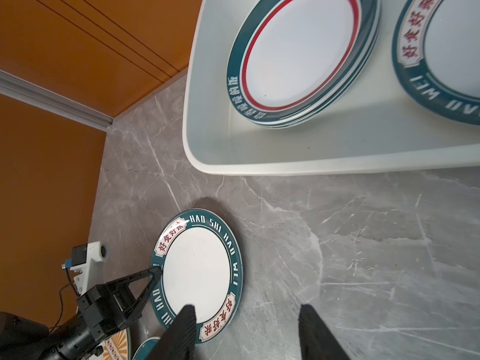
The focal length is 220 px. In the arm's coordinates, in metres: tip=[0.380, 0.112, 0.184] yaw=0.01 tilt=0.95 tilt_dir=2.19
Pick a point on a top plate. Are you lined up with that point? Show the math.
Top plate: at (300, 42)
Spot straight below the gripper: (349, 279)
Gap right in the image: about -0.017 m
Gap up in the image: about 0.264 m
Image right, in the arm's axes = (cos(yaw), sin(yaw)) = (cos(0.01), sin(0.01)) = (1.000, 0.010)
Image up, in the arm's axes = (-sin(yaw), cos(yaw)) = (-0.010, 1.000)
Move = gap right * image right + gap up * image up = -0.017 * (1.000, 0.010) + 0.264 * (-0.010, 1.000) = (-0.020, 0.264) m
New position = tip + move = (0.380, 0.112) + (-0.020, 0.264) = (0.360, 0.376) m
Length of the move = sqrt((-0.020)^2 + 0.264^2) = 0.265 m
Lined up (within 0.02 m)? 0.265 >= 0.02, so no
